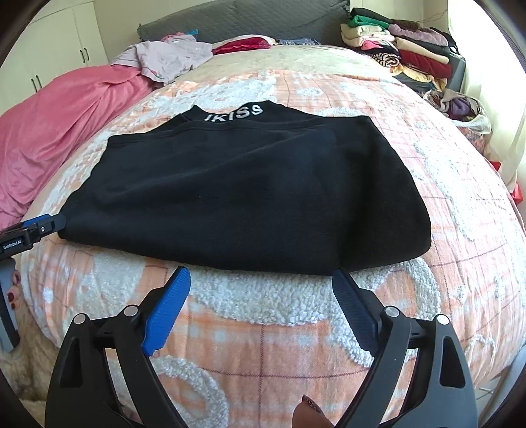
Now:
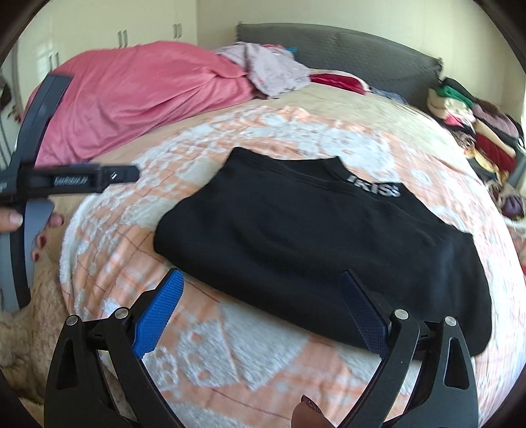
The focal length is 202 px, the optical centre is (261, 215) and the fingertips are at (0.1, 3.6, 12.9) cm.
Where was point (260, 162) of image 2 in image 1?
[124, 141]
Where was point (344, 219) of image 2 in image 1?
[182, 151]
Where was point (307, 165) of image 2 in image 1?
[167, 124]
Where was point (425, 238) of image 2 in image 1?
[281, 134]
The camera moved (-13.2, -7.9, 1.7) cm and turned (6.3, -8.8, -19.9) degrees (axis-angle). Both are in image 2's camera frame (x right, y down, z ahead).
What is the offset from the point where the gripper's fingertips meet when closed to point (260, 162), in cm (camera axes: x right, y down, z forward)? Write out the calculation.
Same point in image 1: (124, 141)
Lens distortion: too large to triangulate
Depth ~ 28.7 cm
Right of the camera ~ -0.2 cm
Down from the camera ~ -7.7 cm
From the fingertips = (right, down, depth) - fingertips = (-0.2, -7.7, 28.7) - (0.1, 3.6, 12.9) = (-0.3, -11.3, 15.8) cm
Between the fingers? no
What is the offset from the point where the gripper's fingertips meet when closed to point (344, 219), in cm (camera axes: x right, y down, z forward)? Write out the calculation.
Same point in image 1: (182, 151)
Lens distortion: too large to triangulate
Depth ~ 22.6 cm
Right of the camera ~ 9.9 cm
Down from the camera ~ 0.4 cm
From the fingertips = (right, down, depth) - fingertips = (9.9, 0.4, 22.6) - (0.1, 3.6, 12.9) = (9.8, -3.2, 9.7) cm
Between the fingers? no
